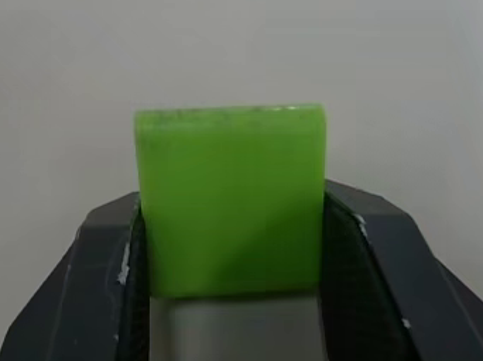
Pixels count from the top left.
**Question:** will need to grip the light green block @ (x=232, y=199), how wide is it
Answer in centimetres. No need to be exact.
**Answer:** Something like 3 centimetres.

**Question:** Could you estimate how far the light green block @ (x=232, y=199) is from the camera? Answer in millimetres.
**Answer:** Somewhere near 86 millimetres.

